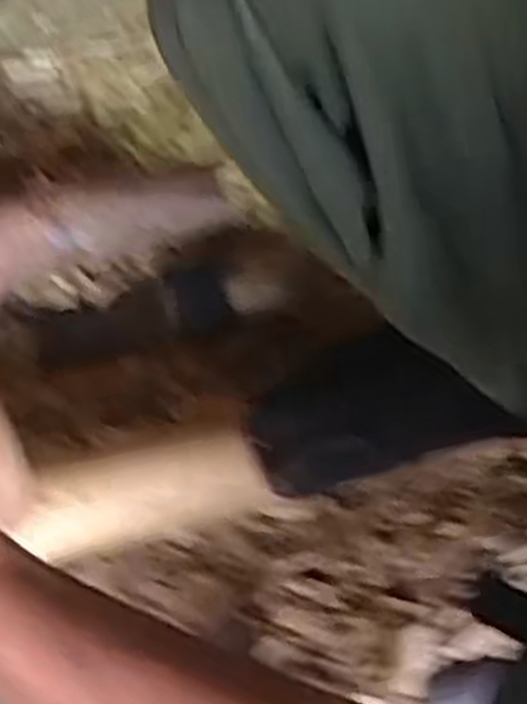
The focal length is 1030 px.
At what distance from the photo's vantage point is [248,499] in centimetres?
64.8

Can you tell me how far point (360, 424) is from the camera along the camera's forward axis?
0.627m

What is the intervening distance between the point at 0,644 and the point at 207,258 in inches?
18.13

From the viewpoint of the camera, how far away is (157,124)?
82.0cm

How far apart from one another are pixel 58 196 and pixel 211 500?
0.808 ft

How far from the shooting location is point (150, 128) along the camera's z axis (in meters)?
0.819

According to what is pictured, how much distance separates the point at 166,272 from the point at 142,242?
0.029 m

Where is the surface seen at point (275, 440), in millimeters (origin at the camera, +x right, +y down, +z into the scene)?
(7, 52, 620)

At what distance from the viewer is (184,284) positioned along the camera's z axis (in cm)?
75.6

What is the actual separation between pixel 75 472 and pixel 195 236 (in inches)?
8.40

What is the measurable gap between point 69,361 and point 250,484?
0.614ft

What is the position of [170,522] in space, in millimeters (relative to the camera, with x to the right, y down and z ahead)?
(-57, 104, 643)

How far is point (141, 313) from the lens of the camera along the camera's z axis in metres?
0.757

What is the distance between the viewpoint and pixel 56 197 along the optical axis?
0.726 m

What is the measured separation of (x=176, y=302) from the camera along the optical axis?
753mm

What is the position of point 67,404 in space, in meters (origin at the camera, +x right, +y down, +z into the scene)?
(-0.141, 0.037, 0.745)

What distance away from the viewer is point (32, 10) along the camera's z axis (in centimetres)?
83.7
